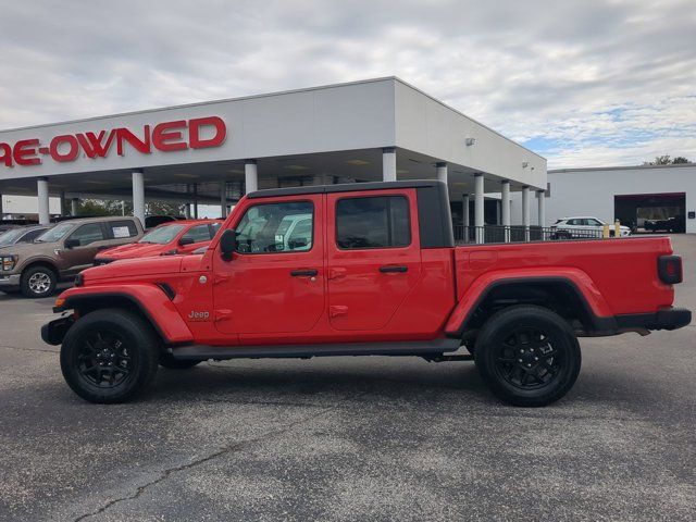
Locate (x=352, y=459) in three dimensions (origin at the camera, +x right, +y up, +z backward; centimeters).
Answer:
(3, -135, -379)

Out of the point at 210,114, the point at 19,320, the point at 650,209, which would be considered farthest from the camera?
the point at 650,209

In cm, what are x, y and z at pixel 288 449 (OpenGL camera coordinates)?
(-42, -135, -398)

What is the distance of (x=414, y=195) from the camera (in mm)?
4988

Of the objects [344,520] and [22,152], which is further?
[22,152]

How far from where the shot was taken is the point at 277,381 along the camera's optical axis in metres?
5.81

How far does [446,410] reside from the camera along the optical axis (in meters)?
4.75

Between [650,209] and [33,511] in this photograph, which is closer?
[33,511]

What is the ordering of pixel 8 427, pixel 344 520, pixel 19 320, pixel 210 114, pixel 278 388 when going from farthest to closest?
pixel 210 114 → pixel 19 320 → pixel 278 388 → pixel 8 427 → pixel 344 520

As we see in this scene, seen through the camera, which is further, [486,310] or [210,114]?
[210,114]

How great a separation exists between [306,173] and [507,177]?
10587 millimetres

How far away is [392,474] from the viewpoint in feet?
11.6

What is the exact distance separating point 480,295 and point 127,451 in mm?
2972

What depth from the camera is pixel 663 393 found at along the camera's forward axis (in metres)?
5.14

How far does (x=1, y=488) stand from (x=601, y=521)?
11.7ft

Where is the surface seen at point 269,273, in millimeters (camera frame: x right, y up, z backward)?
(-695, -110, -4902)

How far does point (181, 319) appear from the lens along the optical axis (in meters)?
4.99

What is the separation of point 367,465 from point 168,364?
3430 millimetres

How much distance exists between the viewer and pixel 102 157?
20828 millimetres

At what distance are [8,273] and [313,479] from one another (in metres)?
12.8

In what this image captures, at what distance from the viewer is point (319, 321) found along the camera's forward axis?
4867mm

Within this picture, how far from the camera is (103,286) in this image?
510 centimetres

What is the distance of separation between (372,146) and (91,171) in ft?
38.8
